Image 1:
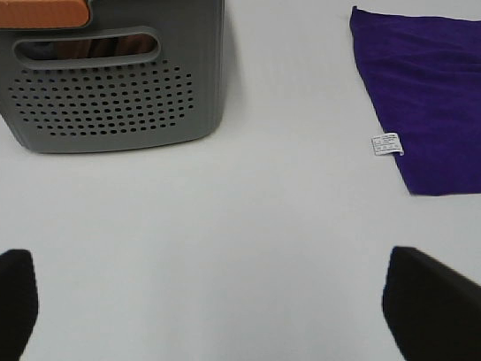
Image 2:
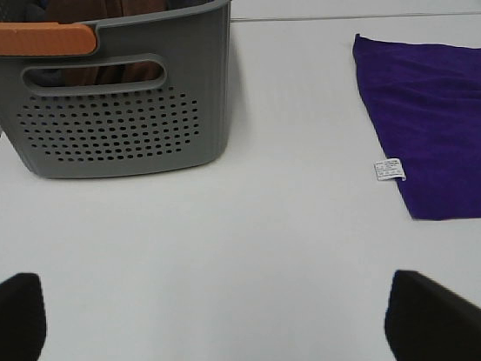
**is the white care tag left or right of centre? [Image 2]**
Right.

